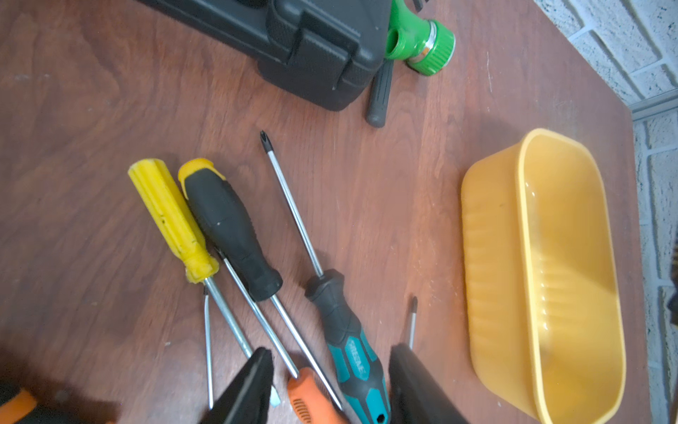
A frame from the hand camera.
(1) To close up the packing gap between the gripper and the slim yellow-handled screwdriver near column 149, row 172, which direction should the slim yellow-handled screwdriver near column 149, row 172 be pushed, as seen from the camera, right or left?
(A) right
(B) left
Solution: (A)
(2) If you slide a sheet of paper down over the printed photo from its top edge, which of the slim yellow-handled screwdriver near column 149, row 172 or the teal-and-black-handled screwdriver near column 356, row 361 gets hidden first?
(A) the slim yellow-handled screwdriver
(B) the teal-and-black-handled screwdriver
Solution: (A)
